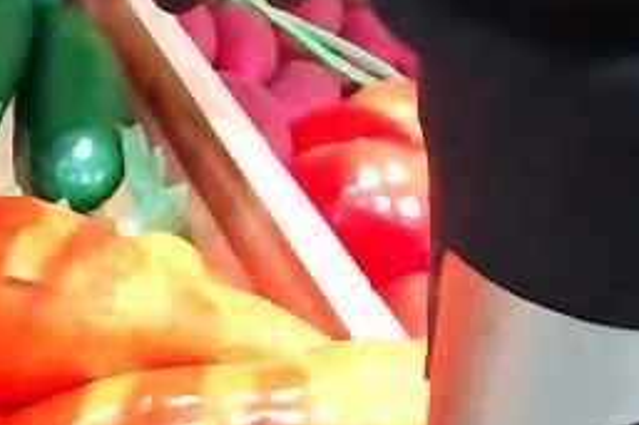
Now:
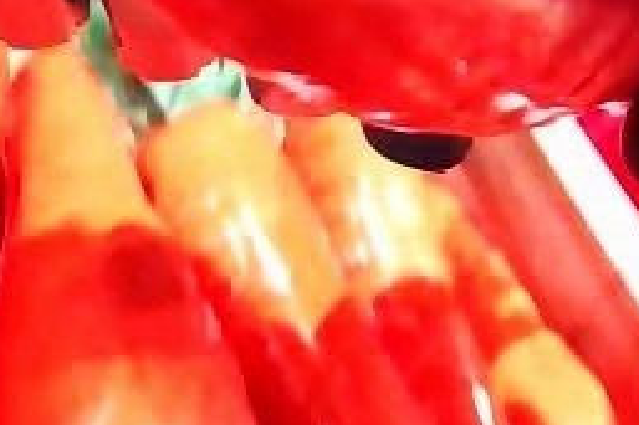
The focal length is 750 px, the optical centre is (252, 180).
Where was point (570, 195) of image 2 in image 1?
[303, 279]
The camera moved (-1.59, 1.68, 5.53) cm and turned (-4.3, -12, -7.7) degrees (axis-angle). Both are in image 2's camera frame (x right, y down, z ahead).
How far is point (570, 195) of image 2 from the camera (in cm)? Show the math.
Match in image 1: (303, 279)
Lens distortion: small
With the camera's turn undone = (303, 279) rotated by (4.3, 12, 7.7) degrees = (454, 241)
Shift in x = 454 − 570 = -116 px
Pixels from centre = 454 − 252 = 202 px
Depth = (focal length × move right − pixels from centre × move ahead) / shift = (750 × (-1.59) − 202 × 5.53) / (-116) = (-1192.5 − 1117.06) / (-116) = -2309.56 / (-116) = 19.9 cm
